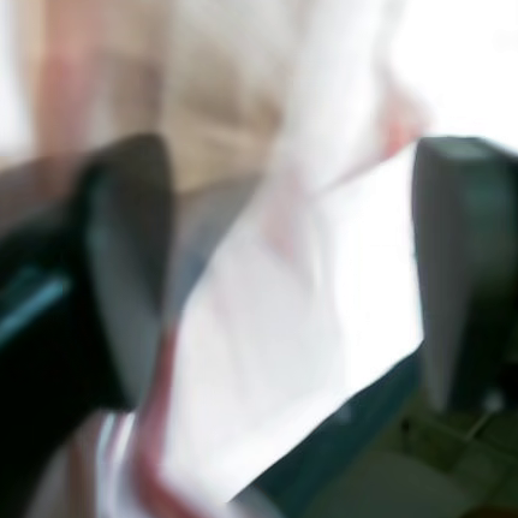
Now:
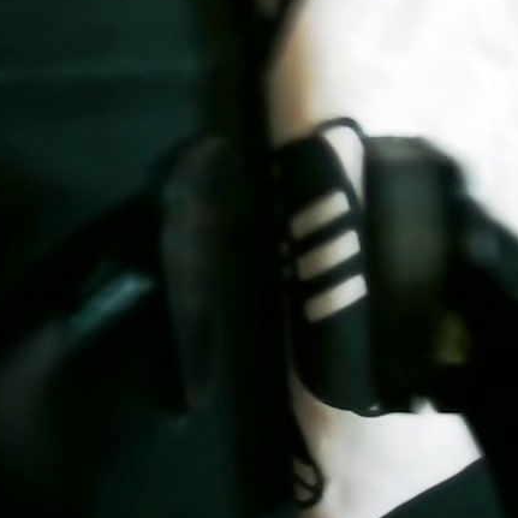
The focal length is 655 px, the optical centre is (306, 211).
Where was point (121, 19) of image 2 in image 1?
out of view
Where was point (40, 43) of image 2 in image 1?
out of view
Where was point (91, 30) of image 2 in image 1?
out of view
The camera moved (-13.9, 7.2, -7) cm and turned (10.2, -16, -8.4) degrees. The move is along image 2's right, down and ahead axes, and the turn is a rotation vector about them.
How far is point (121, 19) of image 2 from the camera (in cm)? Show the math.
In image 1: out of view, so can't triangulate
Depth ≈ 13.4 cm
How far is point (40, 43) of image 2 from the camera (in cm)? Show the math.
In image 1: out of view, so can't triangulate
Depth ≈ 12.8 cm
